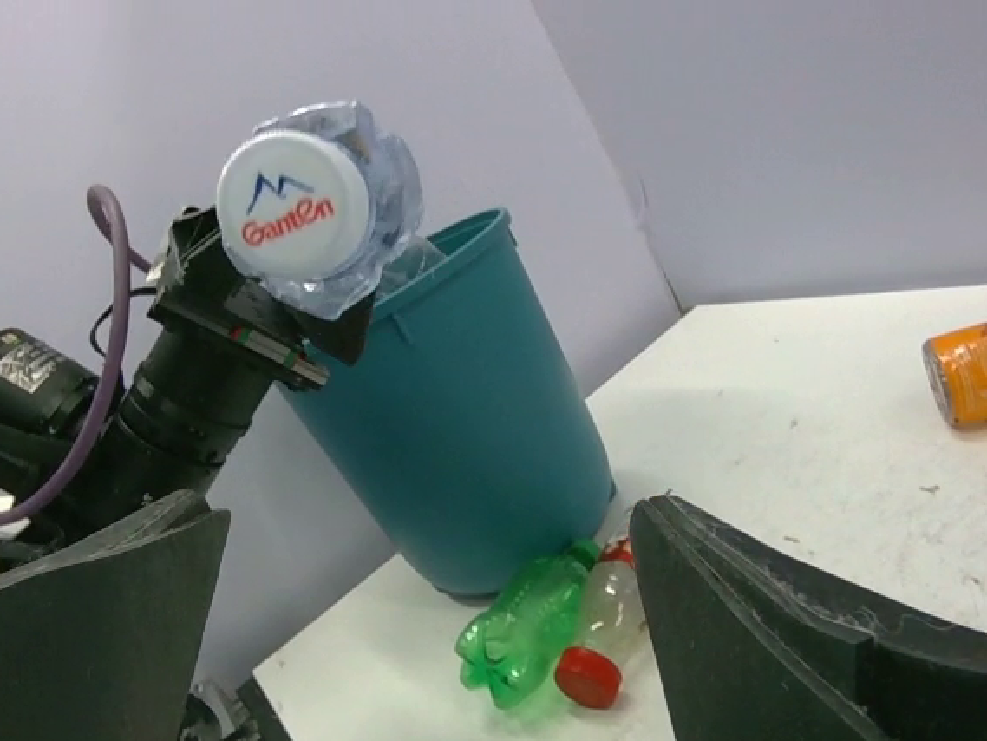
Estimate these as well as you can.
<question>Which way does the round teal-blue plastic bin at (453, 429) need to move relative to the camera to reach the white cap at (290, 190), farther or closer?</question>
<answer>Closer</answer>
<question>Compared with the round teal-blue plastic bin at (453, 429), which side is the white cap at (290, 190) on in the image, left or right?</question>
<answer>Left</answer>
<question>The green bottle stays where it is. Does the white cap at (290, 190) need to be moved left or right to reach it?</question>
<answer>Right</answer>
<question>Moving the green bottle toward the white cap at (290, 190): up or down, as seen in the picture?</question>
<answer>Up</answer>
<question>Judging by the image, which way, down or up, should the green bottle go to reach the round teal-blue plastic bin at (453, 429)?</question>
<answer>Up</answer>
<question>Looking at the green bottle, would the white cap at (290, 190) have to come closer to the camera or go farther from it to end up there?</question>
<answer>Farther</answer>
